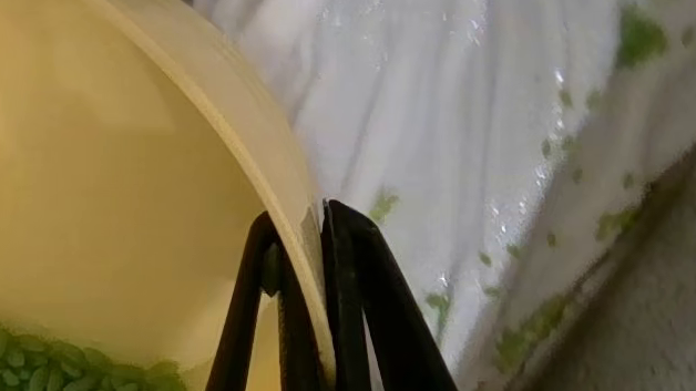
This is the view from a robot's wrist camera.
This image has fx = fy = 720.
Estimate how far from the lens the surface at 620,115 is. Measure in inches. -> 13.7 in
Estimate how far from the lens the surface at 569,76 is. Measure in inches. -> 13.6 in
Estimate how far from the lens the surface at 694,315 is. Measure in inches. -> 11.4 in
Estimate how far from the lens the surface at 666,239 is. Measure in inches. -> 13.4 in
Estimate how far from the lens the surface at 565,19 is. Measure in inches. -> 13.3 in
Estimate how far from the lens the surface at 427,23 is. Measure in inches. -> 13.7 in
